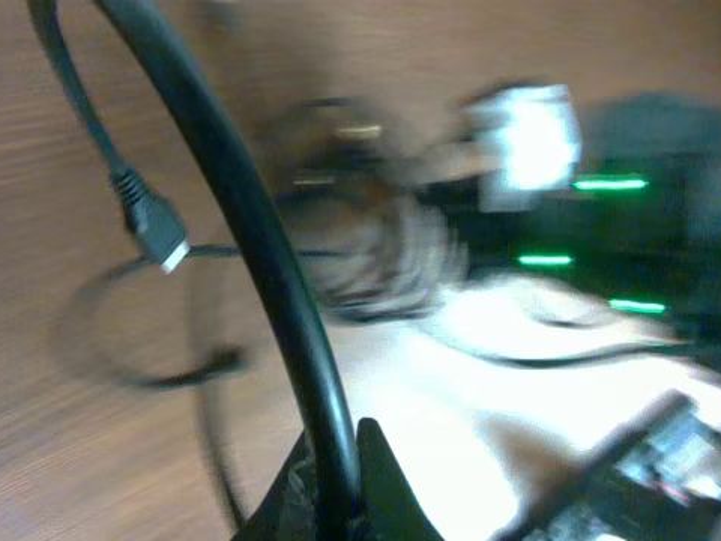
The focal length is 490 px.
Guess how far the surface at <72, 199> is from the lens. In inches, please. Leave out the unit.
12.5
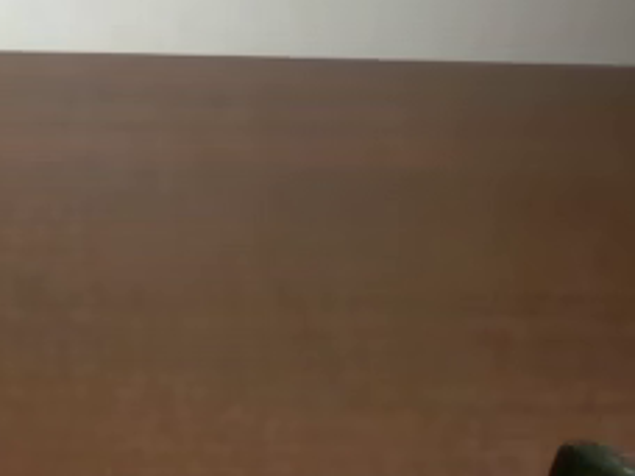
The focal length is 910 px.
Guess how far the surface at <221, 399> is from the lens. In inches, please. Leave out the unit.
13.6
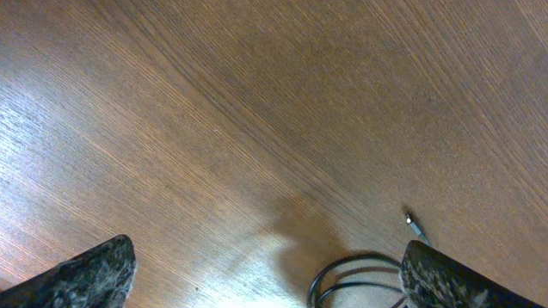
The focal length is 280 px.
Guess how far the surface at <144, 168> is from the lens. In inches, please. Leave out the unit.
11.1
